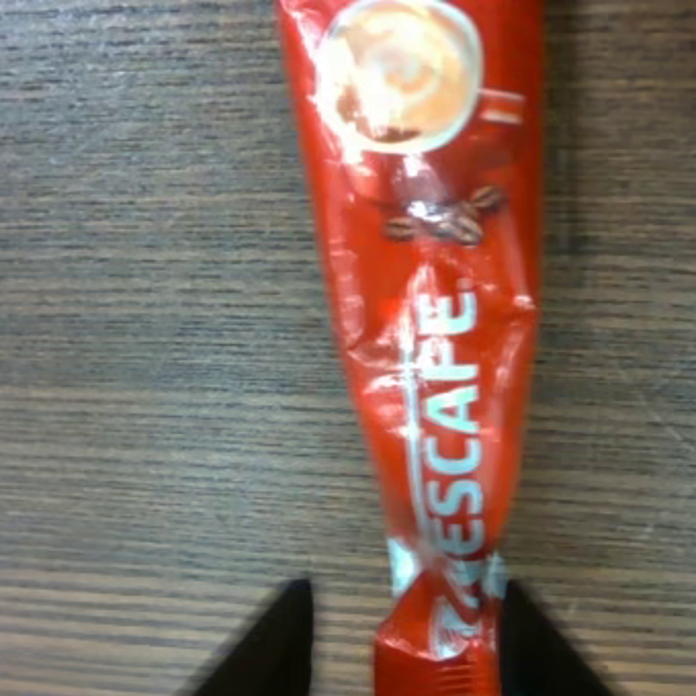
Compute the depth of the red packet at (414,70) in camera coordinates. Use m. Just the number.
0.068

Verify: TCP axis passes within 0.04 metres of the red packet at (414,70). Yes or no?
No

